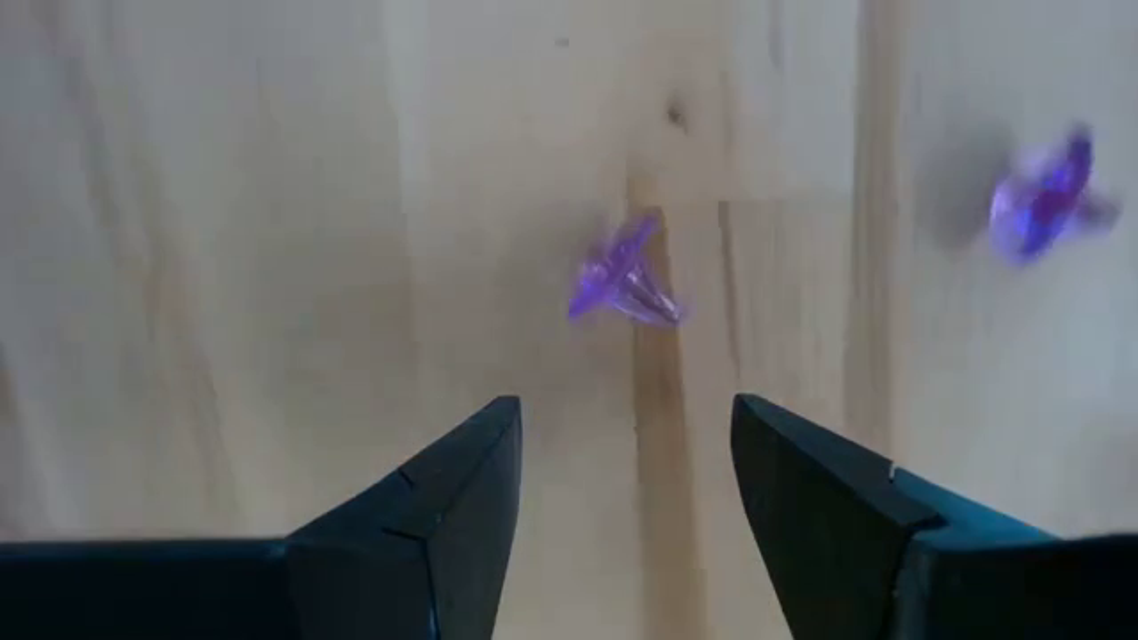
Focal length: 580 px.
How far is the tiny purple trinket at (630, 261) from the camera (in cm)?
11.8
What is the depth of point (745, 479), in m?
0.098
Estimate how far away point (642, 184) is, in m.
0.113
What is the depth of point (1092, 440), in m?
0.121
